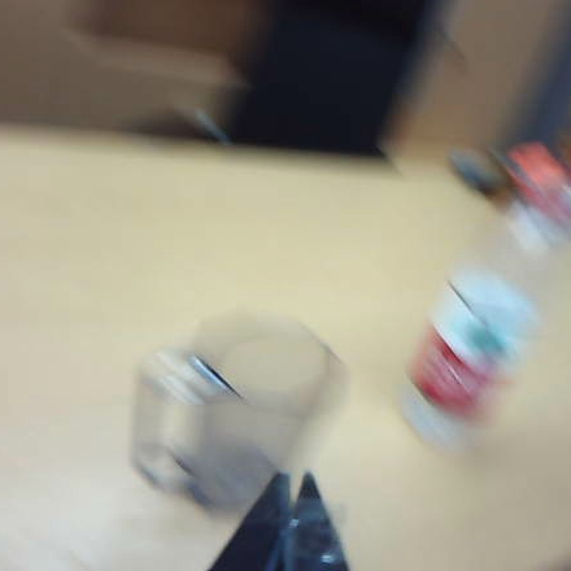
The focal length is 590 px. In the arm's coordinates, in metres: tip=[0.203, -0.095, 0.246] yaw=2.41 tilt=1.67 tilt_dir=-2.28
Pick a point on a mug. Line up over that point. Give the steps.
Mug: pixel (238, 415)
Where the gripper would land: below the picture
Error right in the picture ≈ -0.022 m
Error up in the picture ≈ 0.186 m
Picture right, in the arm's axes = (cos(yaw), sin(yaw)) = (cos(2.41), sin(2.41)) = (-0.744, 0.668)
Picture up, in the arm's axes = (-sin(yaw), cos(yaw)) = (-0.668, -0.744)
Move = error right · picture right + error up · picture up = -0.022 · (-0.744, 0.668) + 0.186 · (-0.668, -0.744) = (-0.108, -0.153) m
Target = tip + move = (0.203, -0.095) + (-0.108, -0.153) = (0.095, -0.248) m
Distance to move = √((-0.108)² + (-0.153)²) = 0.187 m
Already lined up (within 0.02 m)? 0.187 ≥ 0.02, so no
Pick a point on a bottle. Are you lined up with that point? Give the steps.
Bottle: pixel (478, 343)
Where the gripper would land: below the picture
Error right in the picture ≈ 0.136 m
Error up in the picture ≈ 0.307 m
Picture right, in the arm's axes = (cos(yaw), sin(yaw)) = (cos(2.41), sin(2.41)) = (-0.744, 0.668)
Picture up, in the arm's axes = (-sin(yaw), cos(yaw)) = (-0.668, -0.744)
Move = error right · picture right + error up · picture up = 0.136 · (-0.744, 0.668) + 0.307 · (-0.668, -0.744) = (-0.306, -0.138) m
Target = tip + move = (0.203, -0.095) + (-0.306, -0.138) = (-0.103, -0.233) m
Distance to move = √((-0.306)² + (-0.138)²) = 0.336 m
Lined up (within 0.02 m)? 0.336 ≥ 0.02, so no
